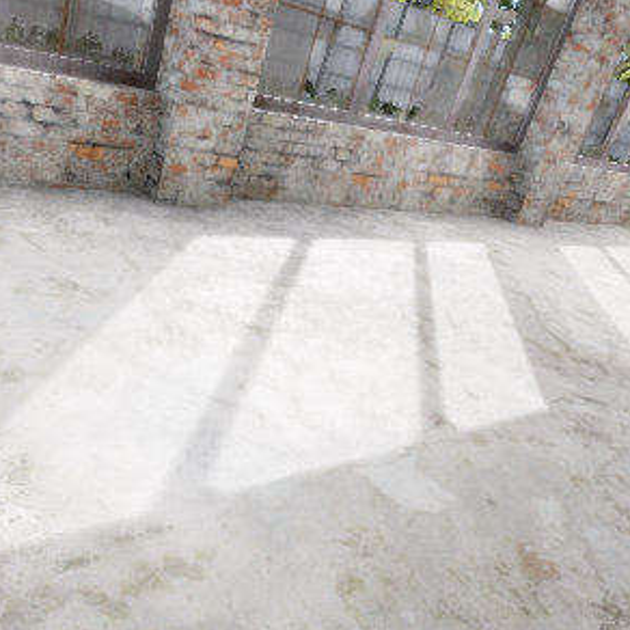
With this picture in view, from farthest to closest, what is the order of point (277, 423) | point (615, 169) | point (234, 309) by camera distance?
point (615, 169) → point (234, 309) → point (277, 423)

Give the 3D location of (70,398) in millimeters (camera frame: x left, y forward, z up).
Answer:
(902, 2492, -305)

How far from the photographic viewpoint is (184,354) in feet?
9.92

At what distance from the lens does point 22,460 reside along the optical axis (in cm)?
213

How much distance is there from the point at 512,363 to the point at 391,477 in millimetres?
1689

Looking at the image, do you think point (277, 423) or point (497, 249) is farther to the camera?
point (497, 249)

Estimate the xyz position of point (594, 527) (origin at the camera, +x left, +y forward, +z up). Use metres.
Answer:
(-1.10, 2.77, -0.84)

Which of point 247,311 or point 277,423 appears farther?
point 247,311

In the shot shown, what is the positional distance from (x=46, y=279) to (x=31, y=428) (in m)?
1.20

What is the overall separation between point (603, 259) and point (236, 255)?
15.5 feet

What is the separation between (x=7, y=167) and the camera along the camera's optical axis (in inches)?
167

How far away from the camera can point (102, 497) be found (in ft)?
6.86

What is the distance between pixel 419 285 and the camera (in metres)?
4.87

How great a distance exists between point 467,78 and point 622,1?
187cm

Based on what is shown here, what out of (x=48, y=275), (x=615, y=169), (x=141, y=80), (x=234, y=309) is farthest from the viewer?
(x=615, y=169)

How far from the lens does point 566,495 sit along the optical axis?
2928 mm

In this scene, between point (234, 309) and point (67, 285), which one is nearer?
point (67, 285)

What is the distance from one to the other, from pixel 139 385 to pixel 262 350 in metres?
0.74

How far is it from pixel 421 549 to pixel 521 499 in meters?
0.66

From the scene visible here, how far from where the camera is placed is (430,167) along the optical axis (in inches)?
266

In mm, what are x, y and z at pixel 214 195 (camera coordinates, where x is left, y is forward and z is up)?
(749, 5078, 883)

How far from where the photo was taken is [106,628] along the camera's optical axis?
169 cm

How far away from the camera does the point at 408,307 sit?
441 cm
